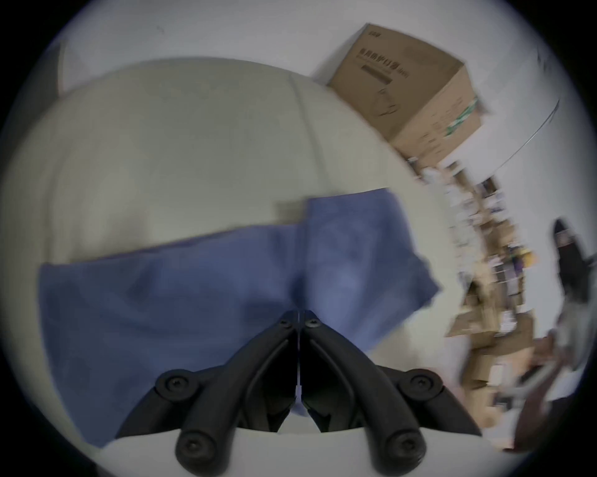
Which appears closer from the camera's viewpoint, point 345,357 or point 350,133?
point 345,357

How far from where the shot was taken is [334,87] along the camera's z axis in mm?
721

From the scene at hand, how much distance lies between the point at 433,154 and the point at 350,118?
1.777 ft

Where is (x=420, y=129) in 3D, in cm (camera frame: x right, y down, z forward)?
(47.8, -43.2, 49.5)

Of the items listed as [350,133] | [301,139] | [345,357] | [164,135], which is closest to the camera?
[345,357]

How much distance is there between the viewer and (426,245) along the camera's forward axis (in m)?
0.323

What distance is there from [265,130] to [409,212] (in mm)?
337

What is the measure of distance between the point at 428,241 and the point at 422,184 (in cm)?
35.2

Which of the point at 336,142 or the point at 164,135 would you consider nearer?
the point at 164,135

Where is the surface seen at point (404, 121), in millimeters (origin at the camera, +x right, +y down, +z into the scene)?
(388, -432, 478)

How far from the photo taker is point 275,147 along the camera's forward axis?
0.720 ft

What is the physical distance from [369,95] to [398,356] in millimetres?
895

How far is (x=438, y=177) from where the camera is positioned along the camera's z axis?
785 millimetres

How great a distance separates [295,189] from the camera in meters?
0.199

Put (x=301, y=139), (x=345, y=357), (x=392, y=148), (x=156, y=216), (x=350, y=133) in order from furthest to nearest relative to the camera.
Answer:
(x=392, y=148) > (x=350, y=133) > (x=301, y=139) > (x=156, y=216) > (x=345, y=357)

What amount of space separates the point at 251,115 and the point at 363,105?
2.121 feet

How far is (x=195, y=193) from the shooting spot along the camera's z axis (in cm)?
14.0

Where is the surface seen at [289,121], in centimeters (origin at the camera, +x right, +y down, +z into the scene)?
(-1.7, -21.7, 27.9)

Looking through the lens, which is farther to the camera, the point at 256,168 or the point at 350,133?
the point at 350,133

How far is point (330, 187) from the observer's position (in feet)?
0.758

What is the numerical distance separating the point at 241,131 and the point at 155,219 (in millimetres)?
168

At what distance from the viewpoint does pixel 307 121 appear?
0.314 meters

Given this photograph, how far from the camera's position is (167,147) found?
14.5 cm
